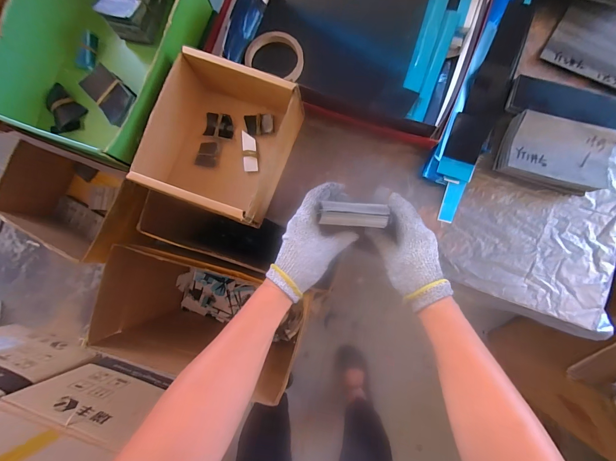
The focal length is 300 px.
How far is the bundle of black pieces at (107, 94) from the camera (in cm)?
47.1
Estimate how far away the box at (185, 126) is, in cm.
44.4
